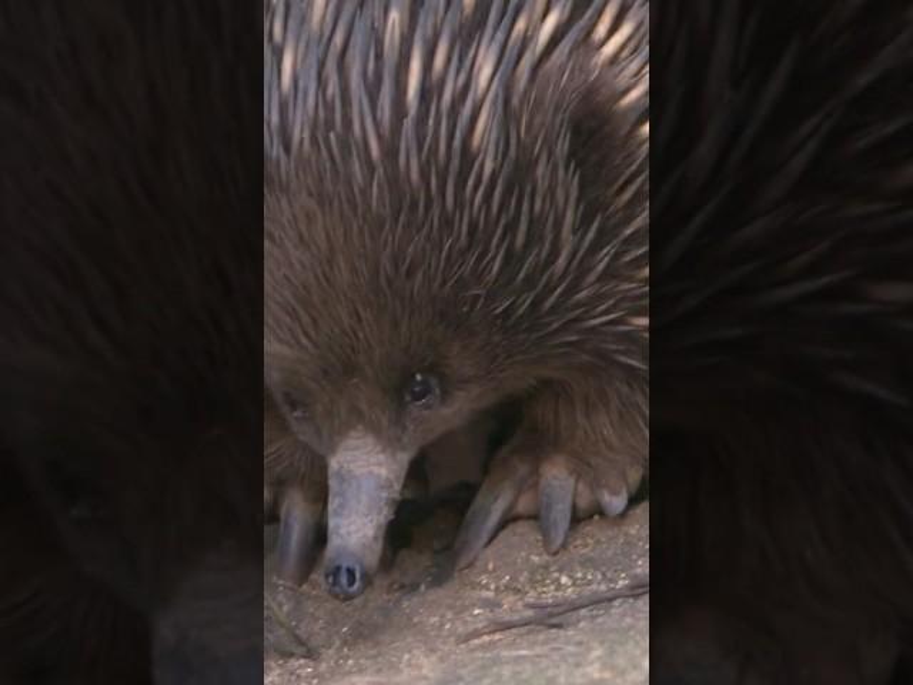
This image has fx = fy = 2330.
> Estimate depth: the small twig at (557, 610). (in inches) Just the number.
24.4
